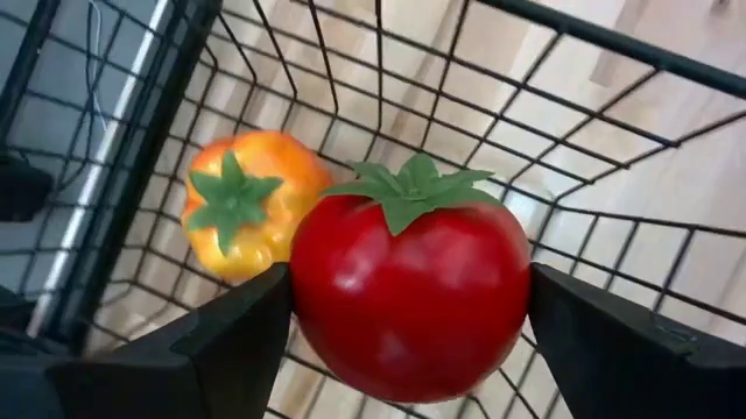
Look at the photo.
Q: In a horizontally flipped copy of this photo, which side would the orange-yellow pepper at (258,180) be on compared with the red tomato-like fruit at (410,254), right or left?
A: right
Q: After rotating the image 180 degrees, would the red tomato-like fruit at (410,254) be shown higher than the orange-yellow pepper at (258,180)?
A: yes
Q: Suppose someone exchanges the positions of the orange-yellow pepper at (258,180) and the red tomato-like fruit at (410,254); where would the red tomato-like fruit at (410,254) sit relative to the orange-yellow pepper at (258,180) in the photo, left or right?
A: left
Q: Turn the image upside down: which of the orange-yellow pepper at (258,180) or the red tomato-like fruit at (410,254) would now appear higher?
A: the red tomato-like fruit
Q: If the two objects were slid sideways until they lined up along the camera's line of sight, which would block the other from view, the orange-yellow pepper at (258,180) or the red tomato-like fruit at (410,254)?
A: the red tomato-like fruit
